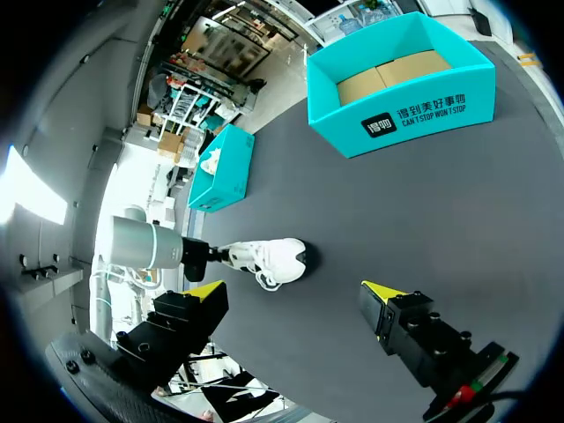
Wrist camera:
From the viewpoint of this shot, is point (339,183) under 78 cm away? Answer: yes
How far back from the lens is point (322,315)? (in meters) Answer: 0.359 m
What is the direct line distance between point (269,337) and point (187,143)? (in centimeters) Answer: 298.7 cm
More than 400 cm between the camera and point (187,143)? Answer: no
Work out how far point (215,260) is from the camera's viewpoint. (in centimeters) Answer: 45.2 cm
